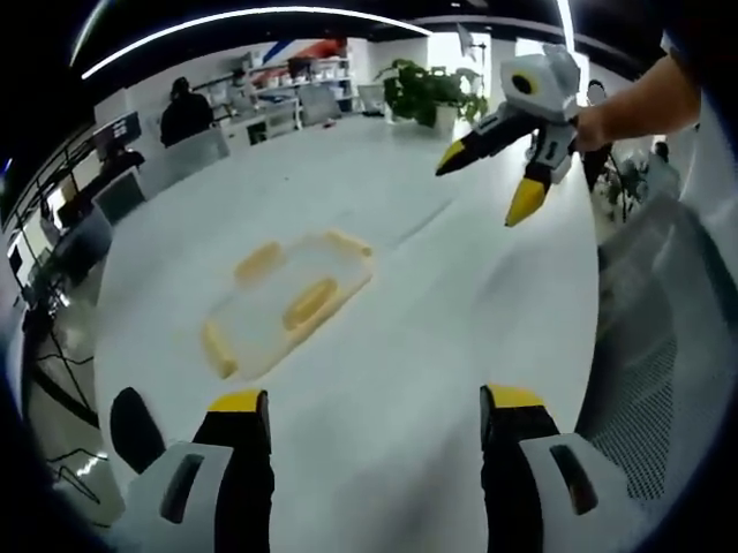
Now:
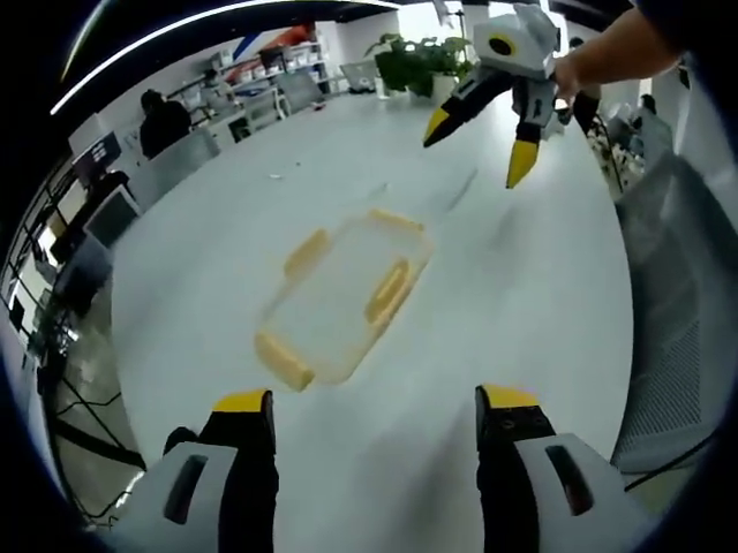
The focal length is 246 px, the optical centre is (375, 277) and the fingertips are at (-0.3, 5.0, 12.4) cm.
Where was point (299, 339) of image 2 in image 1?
[234, 336]
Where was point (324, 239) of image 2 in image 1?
[278, 251]
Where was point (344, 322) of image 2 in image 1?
[273, 327]
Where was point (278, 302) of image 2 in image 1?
[227, 302]
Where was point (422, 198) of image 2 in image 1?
[383, 225]
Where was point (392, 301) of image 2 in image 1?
[315, 314]
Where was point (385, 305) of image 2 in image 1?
[306, 317]
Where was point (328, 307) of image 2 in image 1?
[264, 312]
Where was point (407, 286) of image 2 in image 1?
[335, 303]
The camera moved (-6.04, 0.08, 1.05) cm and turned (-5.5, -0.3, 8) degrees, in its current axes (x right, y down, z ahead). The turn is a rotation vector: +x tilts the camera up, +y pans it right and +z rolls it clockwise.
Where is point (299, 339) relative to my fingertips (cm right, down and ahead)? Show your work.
In image 1: (234, 336)
Lens distortion: too large to triangulate
Depth ≈ 19.8 cm
Right of the camera ≈ -6.5 cm
Down from the camera ≈ 5.3 cm
Offset = (right, down, depth) − fingertips = (-6.5, 5.3, 19.8) − (-0.3, 5.0, 12.4) = (-6.2, 0.3, 7.4) cm
Would the fingertips close on that exact spot? no
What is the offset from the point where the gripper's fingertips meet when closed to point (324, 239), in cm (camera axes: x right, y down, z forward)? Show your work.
In image 1: (278, 251)
Lens distortion: too large to triangulate
Depth ≈ 24.4 cm
Right of the camera ≈ -5.2 cm
Down from the camera ≈ -3.9 cm
Offset = (right, down, depth) − fingertips = (-5.2, -3.9, 24.4) − (-0.3, 5.0, 12.4) = (-4.9, -8.9, 12.0) cm
Would the fingertips close on that exact spot? no
